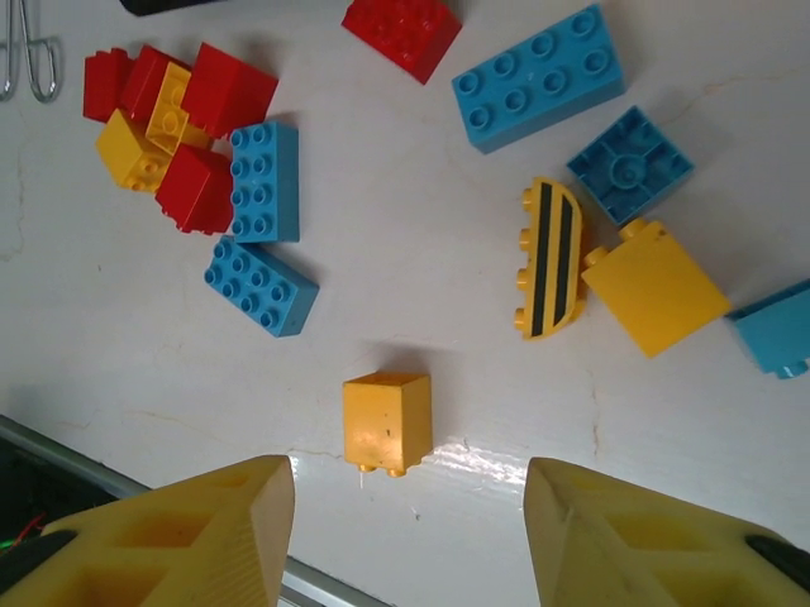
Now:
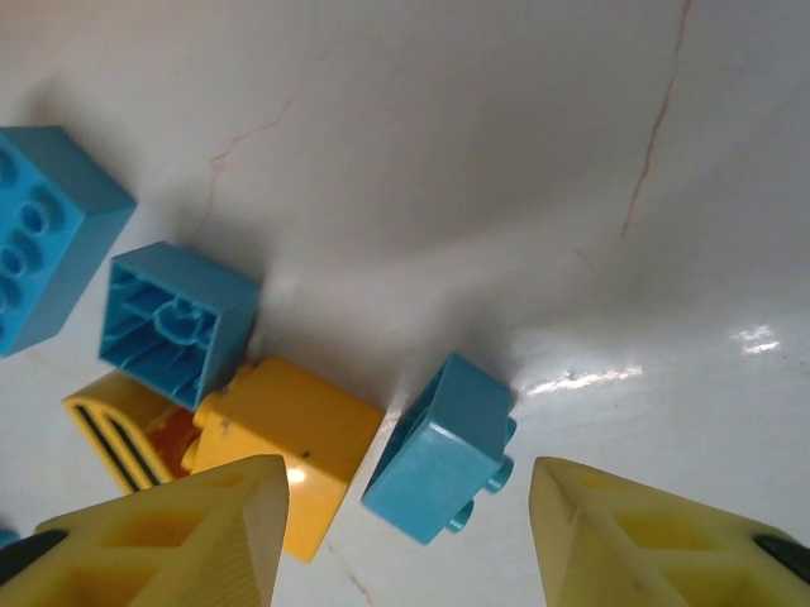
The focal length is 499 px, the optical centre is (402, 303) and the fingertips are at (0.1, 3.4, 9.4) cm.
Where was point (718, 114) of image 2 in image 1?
out of view
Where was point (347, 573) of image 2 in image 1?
[593, 420]
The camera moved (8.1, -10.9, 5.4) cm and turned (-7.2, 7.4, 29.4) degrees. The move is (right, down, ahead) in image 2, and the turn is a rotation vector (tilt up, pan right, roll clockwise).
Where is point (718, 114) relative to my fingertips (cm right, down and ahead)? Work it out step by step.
Match in image 1: out of view, so can't triangulate
Estimated depth ≈ 9.9 cm
Right of the camera = (x - centre x) × depth / focal length = (718 - 402) × 9.9 / 499 = 6.3 cm
Down from the camera = (y - centre y) × depth / focal length = (114 - 303) × 9.9 / 499 = -3.7 cm
From the fingertips = (right, down, depth) - fingertips = (6.3, -3.7, 9.9) - (0.1, 3.4, 9.4) = (6.2, -7.1, 0.5) cm
Is that point where the fingertips would close? no
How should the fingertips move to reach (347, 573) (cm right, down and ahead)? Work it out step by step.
Match in image 1: (593, 420)
Lens distortion: small
With the camera's turn undone = (593, 420) rotated by (7.2, -7.4, -29.4) degrees = (539, 268)
Parallax in y = 268 - 573 = -305 px
Pixels from centre = 268 - 303 = -35 px
Depth = (focal length × move down - pixels from centre × move ahead) / parallax = (499 × (-10.9) - (-35) × 5.4) / (-305) = (-5439.1 - (-189)) / (-305) = -5250.1 / (-305) = 17.2 cm
Right of the camera = (x - centre x) × depth / focal length = (347 - 402) × 17.2 / 499 = -1.9 cm
Down from the camera = (y - centre y) × depth / focal length = (573 - 303) × 17.2 / 499 = 9.3 cm
From the fingertips = (right, down, depth) - fingertips = (-1.9, 9.3, 17.2) - (0.1, 3.4, 9.4) = (-2.0, 5.9, 7.8) cm
Is that point where the fingertips would close? no
